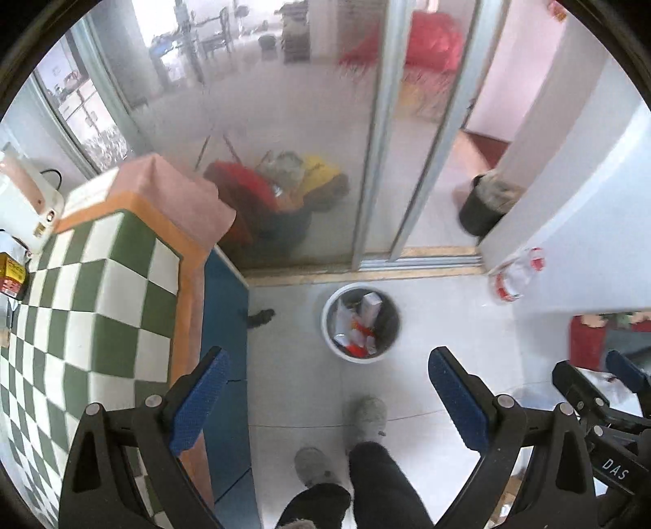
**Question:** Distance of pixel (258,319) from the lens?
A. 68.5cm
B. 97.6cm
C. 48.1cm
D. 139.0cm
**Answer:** B

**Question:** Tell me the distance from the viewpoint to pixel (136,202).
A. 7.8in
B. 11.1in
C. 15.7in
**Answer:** B

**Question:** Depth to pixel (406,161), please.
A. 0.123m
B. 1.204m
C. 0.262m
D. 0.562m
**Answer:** D

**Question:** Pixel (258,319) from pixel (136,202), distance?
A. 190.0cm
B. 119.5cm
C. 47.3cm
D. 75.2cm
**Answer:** D

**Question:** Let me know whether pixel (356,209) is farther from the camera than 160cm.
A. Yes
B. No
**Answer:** B

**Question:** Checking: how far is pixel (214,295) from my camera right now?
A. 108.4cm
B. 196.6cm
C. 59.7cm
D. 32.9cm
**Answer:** C

